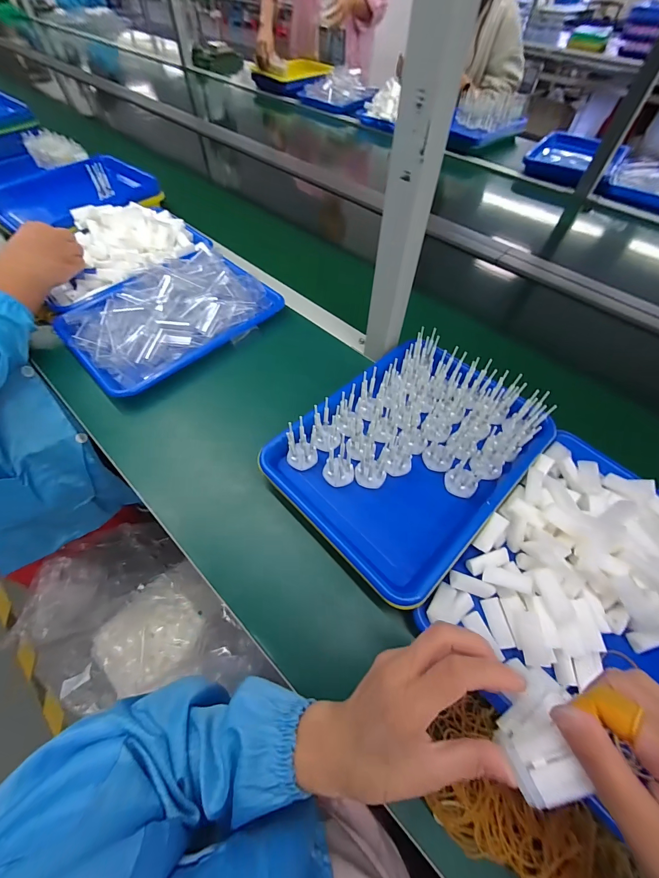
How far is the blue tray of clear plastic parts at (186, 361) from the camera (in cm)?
57.8
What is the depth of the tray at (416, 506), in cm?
43.5
